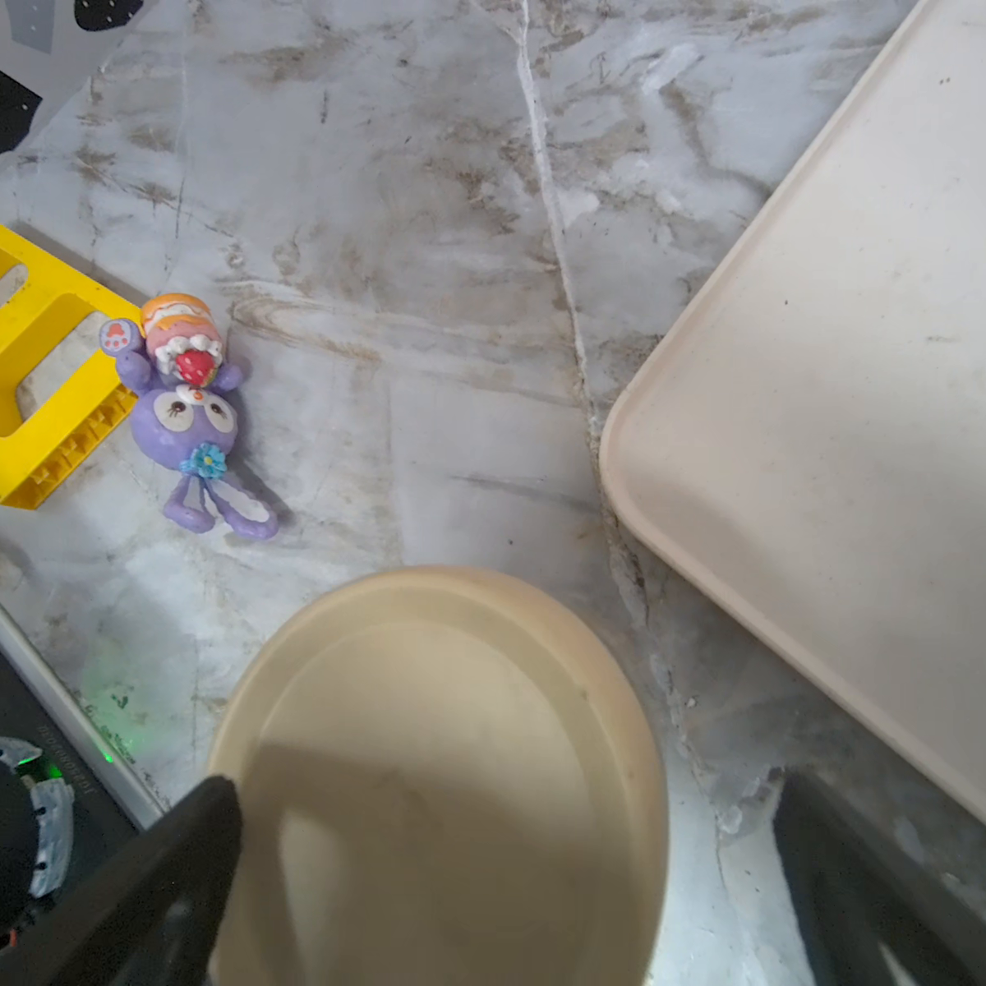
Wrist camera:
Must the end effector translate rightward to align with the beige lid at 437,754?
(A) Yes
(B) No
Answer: B
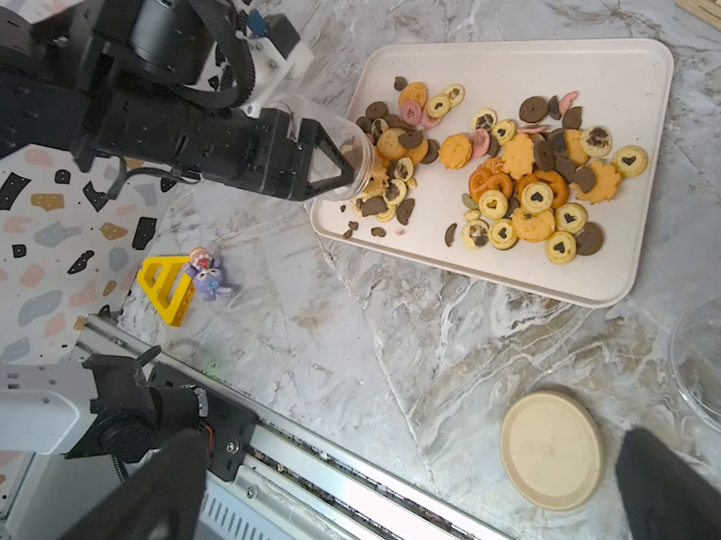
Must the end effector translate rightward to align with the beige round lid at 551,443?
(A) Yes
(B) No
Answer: A
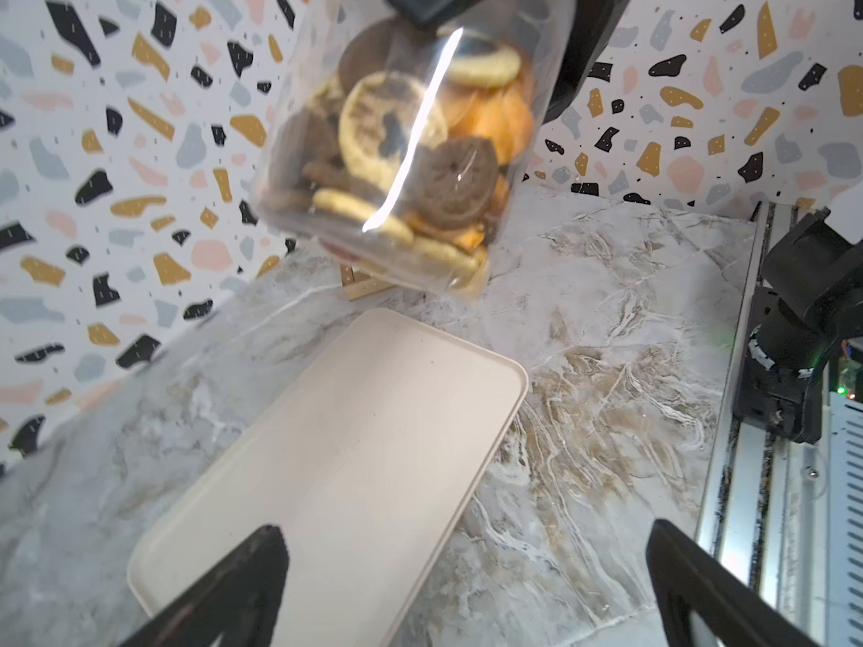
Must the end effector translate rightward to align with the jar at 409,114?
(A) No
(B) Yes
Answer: A
